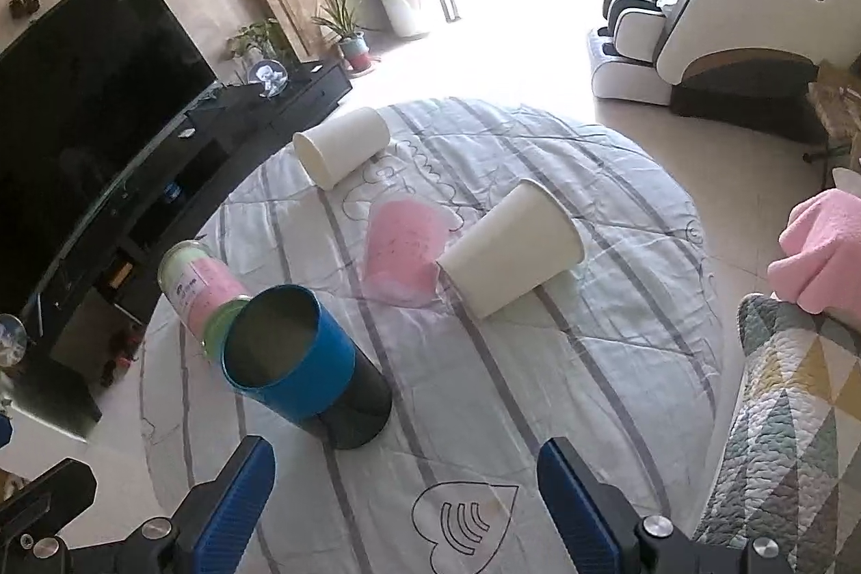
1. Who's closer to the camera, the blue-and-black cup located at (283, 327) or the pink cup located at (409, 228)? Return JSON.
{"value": "blue-and-black cup"}
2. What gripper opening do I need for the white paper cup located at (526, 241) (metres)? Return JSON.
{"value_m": 0.059}
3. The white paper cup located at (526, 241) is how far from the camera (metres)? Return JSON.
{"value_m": 0.263}
